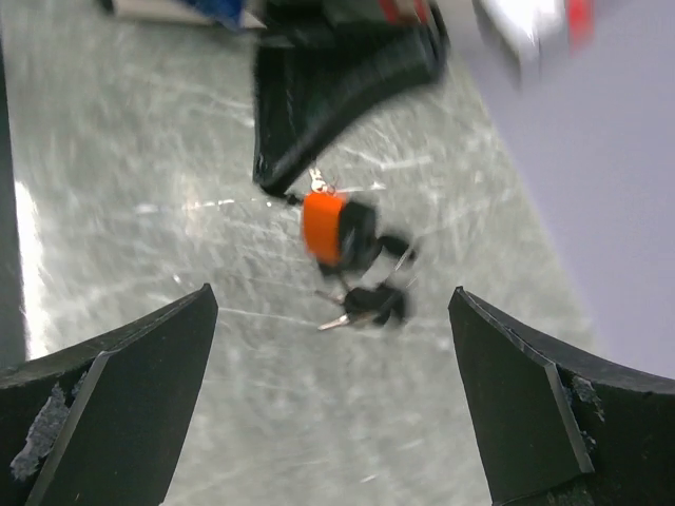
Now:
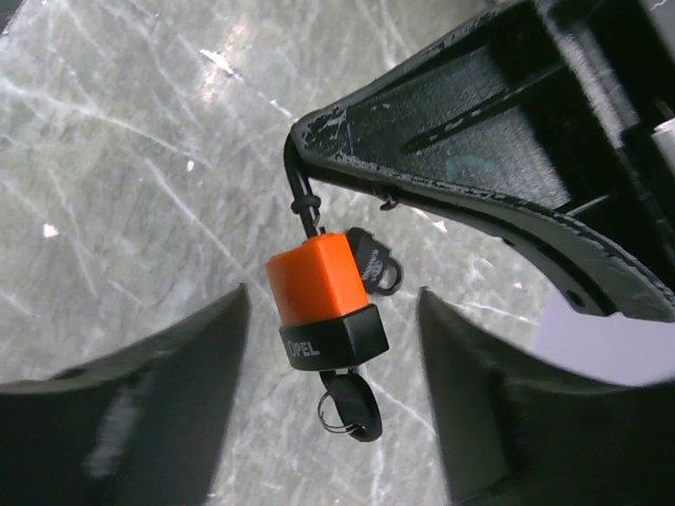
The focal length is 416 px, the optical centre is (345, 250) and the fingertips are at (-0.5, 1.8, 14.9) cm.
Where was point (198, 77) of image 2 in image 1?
[142, 227]
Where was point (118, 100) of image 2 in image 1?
[106, 275]
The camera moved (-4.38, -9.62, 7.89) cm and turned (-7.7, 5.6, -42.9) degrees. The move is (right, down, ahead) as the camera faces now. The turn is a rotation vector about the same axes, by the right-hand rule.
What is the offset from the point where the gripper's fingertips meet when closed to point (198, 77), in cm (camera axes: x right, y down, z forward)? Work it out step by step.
Same point in image 1: (142, 227)
Lens distortion: small
With the camera's turn undone = (142, 227) rotated by (7.7, -5.6, 42.9) degrees = (182, 12)
Parallax in y = 12 - 77 = -65 px
Pixels from centre = 12 - 250 = -238 px
Depth = (focal length · move down - pixels from centre · move ahead) / parallax = (416 · (-9.62) - (-238) · 7.89) / (-65) = (-4001.92 - (-1877.82)) / (-65) = -2124.1 / (-65) = 32.7 cm
Right of the camera ≈ -11.6 cm
Down from the camera ≈ -13.7 cm
From the fingertips = (right, down, depth) - fingertips = (-11.6, -13.7, 32.7) - (-0.5, 1.8, 14.9) = (-11.1, -15.5, 17.8) cm
Between the fingers? no
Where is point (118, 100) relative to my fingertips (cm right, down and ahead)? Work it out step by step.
Same point in image 1: (106, 275)
Lens distortion: small
With the camera's turn undone = (106, 275) rotated by (7.7, -5.6, 42.9) degrees = (117, 23)
Parallax in y = 23 - 100 = -77 px
Pixels from centre = 23 - 250 = -227 px
Depth = (focal length · move down - pixels from centre · move ahead) / parallax = (416 · (-9.62) - (-227) · 7.89) / (-77) = (-4001.92 - (-1791.03)) / (-77) = -2210.89 / (-77) = 28.7 cm
Right of the camera ≈ -15.8 cm
Down from the camera ≈ -10.5 cm
From the fingertips = (right, down, depth) - fingertips = (-15.8, -10.5, 28.7) - (-0.5, 1.8, 14.9) = (-15.3, -12.3, 13.8) cm
Between the fingers? no
